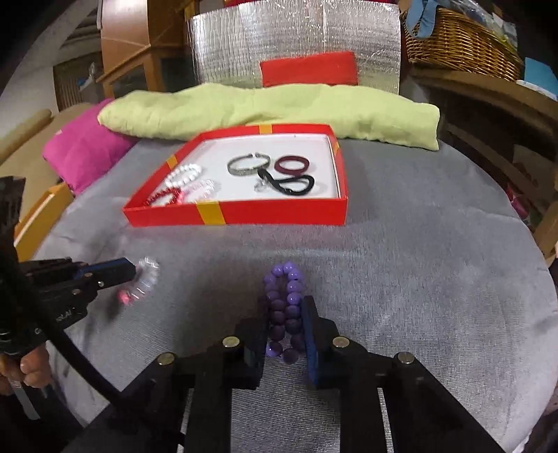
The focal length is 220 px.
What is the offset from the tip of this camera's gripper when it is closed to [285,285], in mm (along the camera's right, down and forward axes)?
(1, -10, 9)

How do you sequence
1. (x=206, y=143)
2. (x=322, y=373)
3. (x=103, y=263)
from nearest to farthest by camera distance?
(x=322, y=373) < (x=103, y=263) < (x=206, y=143)

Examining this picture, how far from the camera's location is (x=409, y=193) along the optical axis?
0.242 meters

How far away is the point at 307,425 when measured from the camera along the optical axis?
0.091m

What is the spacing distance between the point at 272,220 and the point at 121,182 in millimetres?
373

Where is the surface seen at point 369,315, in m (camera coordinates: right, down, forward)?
(0.061, 0.049, 0.135)

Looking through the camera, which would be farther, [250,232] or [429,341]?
[250,232]

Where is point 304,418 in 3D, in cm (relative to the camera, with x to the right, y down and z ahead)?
(1.3, 10.2, 9.5)

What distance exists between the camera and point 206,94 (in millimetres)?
537

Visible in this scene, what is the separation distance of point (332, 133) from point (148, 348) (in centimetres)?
37.6

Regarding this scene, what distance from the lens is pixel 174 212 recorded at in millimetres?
208

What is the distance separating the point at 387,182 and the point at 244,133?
0.291 metres

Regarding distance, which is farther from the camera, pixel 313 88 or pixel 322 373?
pixel 313 88

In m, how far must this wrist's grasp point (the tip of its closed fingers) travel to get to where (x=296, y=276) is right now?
0.020

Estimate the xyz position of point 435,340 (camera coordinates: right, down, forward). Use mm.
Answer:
(109, 68, 113)

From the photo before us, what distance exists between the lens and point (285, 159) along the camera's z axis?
29.0 cm

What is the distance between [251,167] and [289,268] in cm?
20.1

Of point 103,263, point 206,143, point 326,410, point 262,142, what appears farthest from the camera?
point 206,143

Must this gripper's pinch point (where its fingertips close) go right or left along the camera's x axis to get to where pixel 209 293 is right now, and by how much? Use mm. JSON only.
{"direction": "left", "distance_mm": 58}

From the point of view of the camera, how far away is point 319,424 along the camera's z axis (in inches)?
3.58

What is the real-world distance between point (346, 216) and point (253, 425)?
0.651 ft

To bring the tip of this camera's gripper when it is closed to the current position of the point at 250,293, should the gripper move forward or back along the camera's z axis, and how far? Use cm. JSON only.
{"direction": "forward", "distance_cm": 2.6}

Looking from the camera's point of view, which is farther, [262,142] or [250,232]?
[262,142]

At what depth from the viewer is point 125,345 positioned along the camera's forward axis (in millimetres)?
126

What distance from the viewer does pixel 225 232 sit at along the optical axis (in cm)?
20.5

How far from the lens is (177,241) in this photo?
0.203 metres

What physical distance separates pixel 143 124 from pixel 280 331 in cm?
56.1
